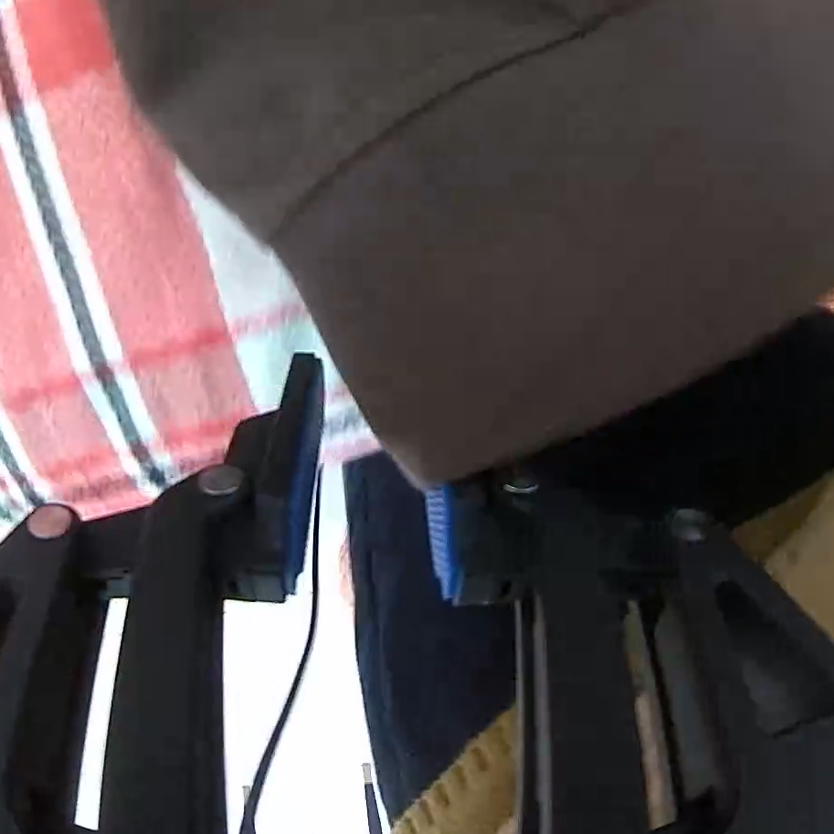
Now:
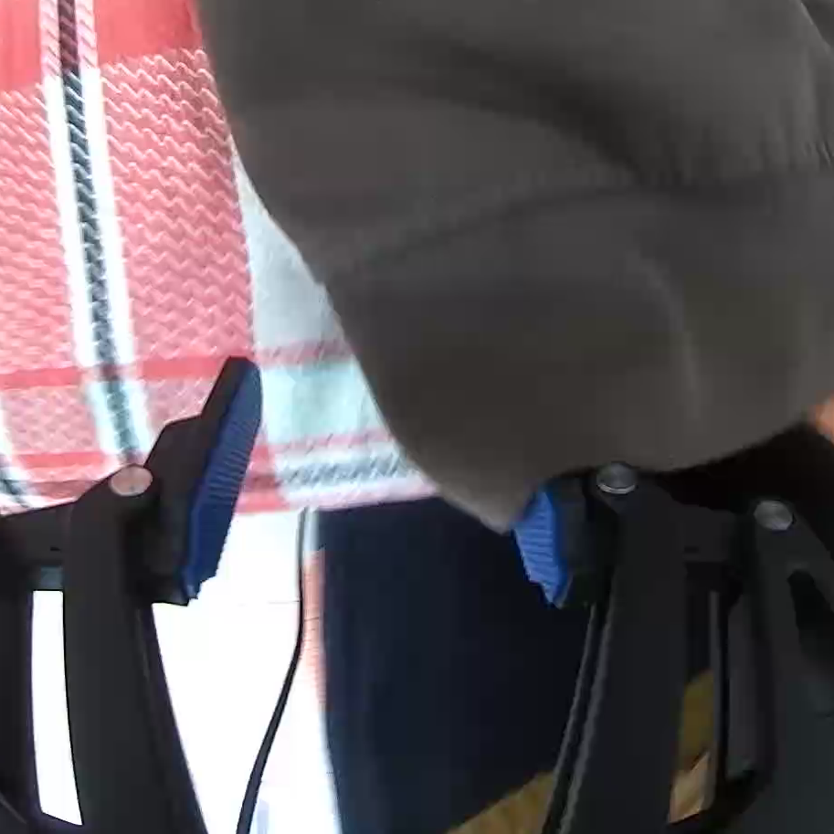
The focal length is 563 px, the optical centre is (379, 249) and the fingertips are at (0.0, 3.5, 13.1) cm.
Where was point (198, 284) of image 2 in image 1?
[165, 273]
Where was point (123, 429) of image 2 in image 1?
[125, 422]
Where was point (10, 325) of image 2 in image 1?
[8, 349]
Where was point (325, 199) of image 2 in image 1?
[251, 154]
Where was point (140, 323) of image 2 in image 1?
[121, 320]
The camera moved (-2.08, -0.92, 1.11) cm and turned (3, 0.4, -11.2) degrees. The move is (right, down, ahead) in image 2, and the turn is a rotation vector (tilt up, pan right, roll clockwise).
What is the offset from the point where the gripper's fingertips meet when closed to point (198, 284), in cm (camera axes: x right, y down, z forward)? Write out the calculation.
Same point in image 1: (165, 273)
Lens distortion: too large to triangulate
Depth ~ 19.3 cm
Right of the camera ~ -6.4 cm
Down from the camera ~ 1.3 cm
From the fingertips = (right, down, depth) - fingertips = (-6.4, 1.3, 19.3) - (0.0, 3.5, 13.1) = (-6.4, -2.2, 6.2) cm
Between the fingers? no
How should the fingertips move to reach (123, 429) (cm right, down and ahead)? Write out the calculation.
Same point in image 1: (125, 422)
Lens distortion: too large to triangulate
Depth ~ 19.6 cm
Right of the camera ~ -10.0 cm
Down from the camera ~ 7.1 cm
From the fingertips = (right, down, depth) - fingertips = (-10.0, 7.1, 19.6) - (0.0, 3.5, 13.1) = (-10.0, 3.6, 6.5) cm
Between the fingers? no
